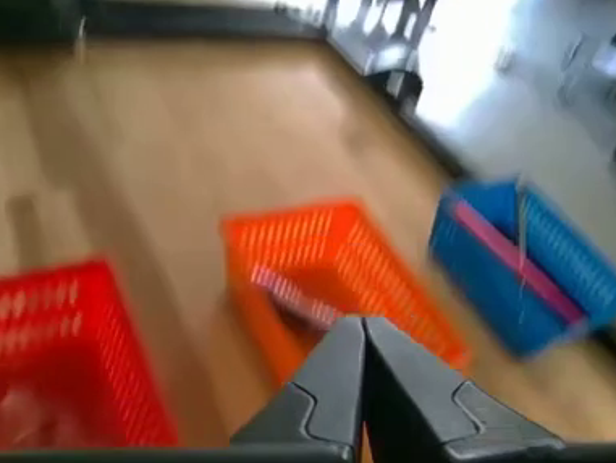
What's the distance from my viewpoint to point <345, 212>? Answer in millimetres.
396 millimetres or so.
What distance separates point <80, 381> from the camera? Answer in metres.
0.301 metres or so.
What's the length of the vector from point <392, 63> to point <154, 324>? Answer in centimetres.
My estimate is 45.4 centimetres.
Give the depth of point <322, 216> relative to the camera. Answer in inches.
Point <322, 216> sits about 15.5 inches away.
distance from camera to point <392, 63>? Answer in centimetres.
Close to 65.0 centimetres.
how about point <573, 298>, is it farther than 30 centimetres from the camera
yes
